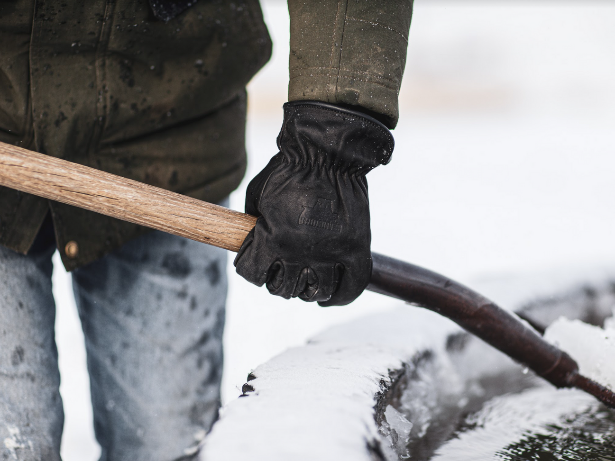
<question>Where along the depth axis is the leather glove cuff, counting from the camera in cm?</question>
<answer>Approx. 69.2 centimetres</answer>
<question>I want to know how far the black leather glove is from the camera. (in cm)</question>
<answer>Approx. 69.2 centimetres</answer>
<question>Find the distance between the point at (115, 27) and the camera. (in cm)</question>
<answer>Approx. 77.8 centimetres</answer>
